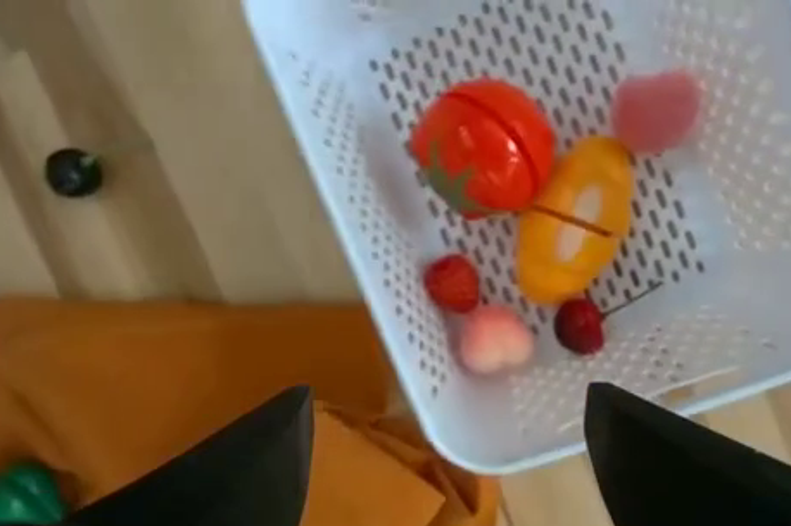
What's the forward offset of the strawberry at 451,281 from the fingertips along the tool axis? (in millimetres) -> Approx. 139mm.
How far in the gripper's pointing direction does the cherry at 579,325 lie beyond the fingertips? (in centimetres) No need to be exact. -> 13cm more.
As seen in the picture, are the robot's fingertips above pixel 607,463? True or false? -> True.
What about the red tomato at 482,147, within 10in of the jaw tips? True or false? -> True
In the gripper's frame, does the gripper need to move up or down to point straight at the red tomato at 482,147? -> You'd move up.
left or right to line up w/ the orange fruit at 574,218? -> Looks like right.
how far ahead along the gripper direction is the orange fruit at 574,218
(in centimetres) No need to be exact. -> That'd be 12cm.
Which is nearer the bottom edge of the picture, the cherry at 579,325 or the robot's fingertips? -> The robot's fingertips are closer to the bottom edge than the cherry at 579,325.
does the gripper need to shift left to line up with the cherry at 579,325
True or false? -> False
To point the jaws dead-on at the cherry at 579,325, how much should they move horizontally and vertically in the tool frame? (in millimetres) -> You'd move 64mm right and 35mm down.
